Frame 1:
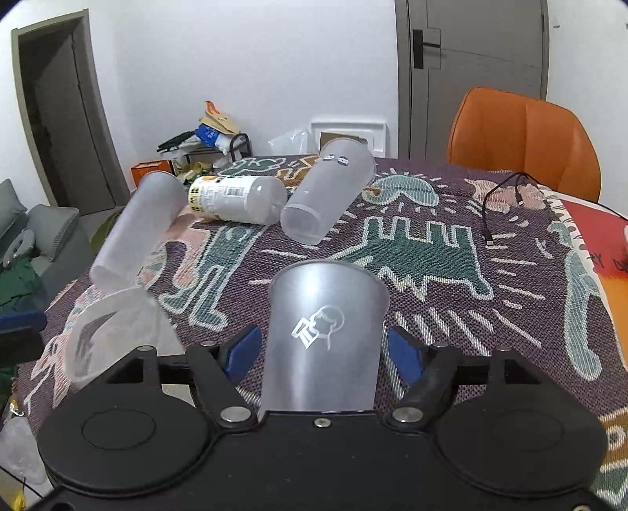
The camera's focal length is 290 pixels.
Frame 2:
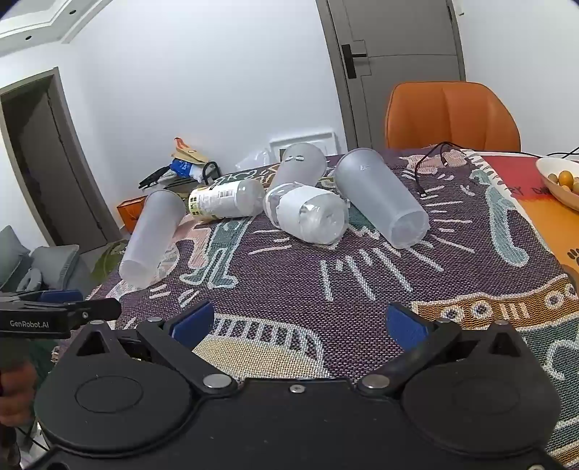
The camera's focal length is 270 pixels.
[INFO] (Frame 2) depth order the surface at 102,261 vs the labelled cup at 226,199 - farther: the surface at 102,261
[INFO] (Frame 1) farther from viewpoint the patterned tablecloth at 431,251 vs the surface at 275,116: the surface at 275,116
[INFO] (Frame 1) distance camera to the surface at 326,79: 1.5 m
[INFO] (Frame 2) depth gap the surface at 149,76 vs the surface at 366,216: 1.3 m
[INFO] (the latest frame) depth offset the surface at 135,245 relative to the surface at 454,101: -0.3 m
